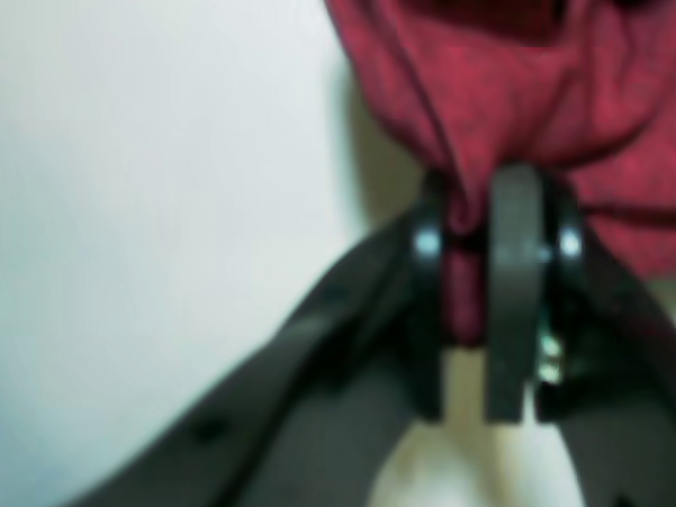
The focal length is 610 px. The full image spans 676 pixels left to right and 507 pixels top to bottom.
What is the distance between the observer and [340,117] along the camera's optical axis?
16.5cm

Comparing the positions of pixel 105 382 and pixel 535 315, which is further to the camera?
pixel 105 382

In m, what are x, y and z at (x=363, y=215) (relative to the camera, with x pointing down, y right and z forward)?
(-0.010, 0.008, 0.166)

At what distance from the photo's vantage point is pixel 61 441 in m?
0.19

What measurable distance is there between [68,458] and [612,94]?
0.573ft

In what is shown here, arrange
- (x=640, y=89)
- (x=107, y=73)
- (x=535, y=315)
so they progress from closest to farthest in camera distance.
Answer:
(x=535, y=315), (x=640, y=89), (x=107, y=73)

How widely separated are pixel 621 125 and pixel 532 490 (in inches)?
4.04

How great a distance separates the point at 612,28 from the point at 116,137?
13.0 cm

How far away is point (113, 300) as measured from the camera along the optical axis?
7.24 inches

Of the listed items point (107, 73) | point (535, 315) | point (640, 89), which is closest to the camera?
point (535, 315)

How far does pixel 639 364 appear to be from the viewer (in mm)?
68

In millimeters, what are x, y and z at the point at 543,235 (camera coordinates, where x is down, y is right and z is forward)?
(-3, 32, 93)

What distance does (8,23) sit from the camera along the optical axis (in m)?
0.18

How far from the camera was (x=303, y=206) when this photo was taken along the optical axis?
17.0 centimetres

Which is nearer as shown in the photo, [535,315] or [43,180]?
[535,315]

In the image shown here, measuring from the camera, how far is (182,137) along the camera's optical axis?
175 mm

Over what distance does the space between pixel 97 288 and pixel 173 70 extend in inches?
2.45

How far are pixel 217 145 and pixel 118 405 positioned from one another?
77 mm

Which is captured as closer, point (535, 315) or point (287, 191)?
point (535, 315)

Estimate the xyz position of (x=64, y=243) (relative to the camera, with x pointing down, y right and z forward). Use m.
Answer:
(-0.003, -0.071, 0.185)

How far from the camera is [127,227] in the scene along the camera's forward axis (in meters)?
0.18

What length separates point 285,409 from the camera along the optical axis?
6.8 cm
